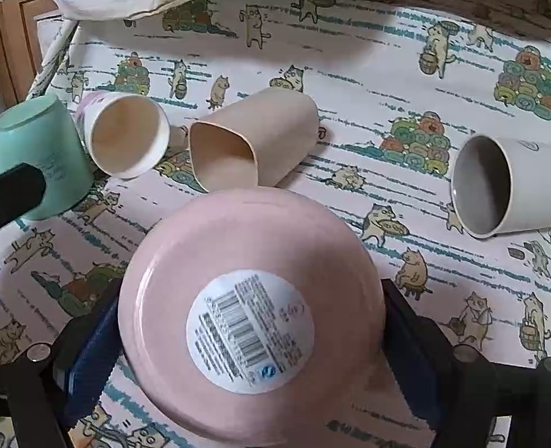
[request] Say the depth of pixel (456, 116).
[reply] 28.9 cm.
[request] Estimate the real-world distance between pixel (169, 91) and pixel (456, 116).
[reply] 35.4 cm.
[request] Which has the lower depth value, pixel (465, 125) or pixel (139, 315)?
[reply] Pixel (139, 315).
[request] When you look at this picture and think about how far things are from the camera, which would you say is nearer, pixel (311, 378) or pixel (10, 82)?
[reply] Pixel (311, 378).
[request] Tell me the distance from the viewpoint to pixel (169, 91).
[reply] 41.9 cm.
[request] the depth at pixel (349, 427)?
[reply] 15.1 cm.
[request] What is the distance between pixel (139, 315) and pixel (349, 427), measured point to point?
[reply] 12.6 cm.
